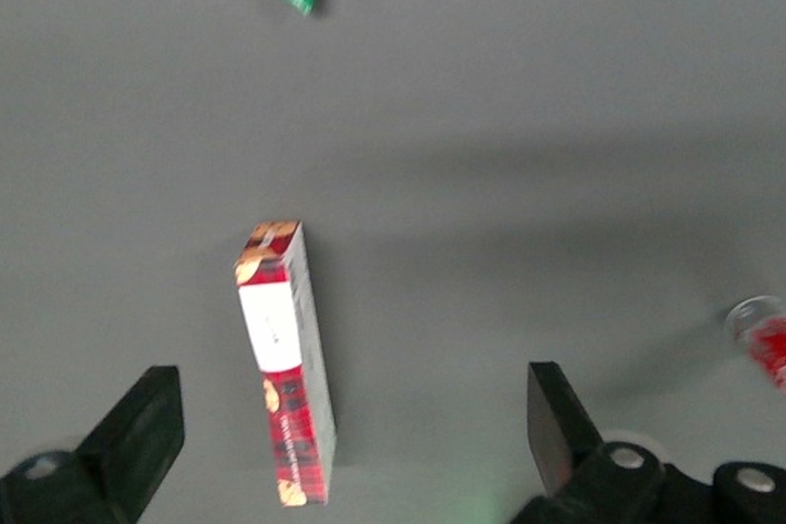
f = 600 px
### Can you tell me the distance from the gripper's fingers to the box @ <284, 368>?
34.5 cm.

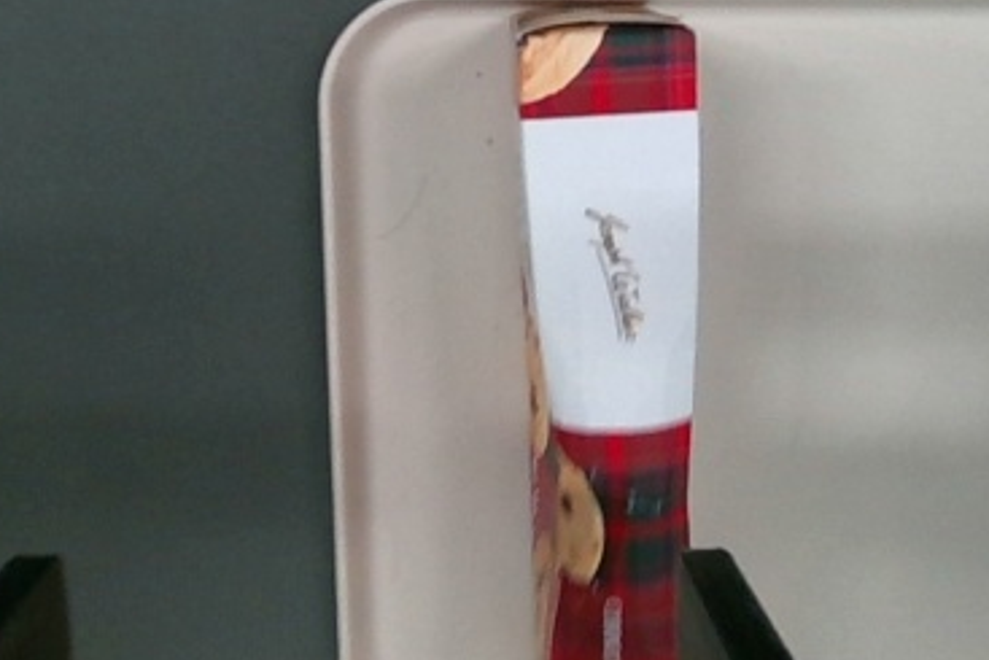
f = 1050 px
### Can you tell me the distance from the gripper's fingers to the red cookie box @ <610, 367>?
7.9 cm.

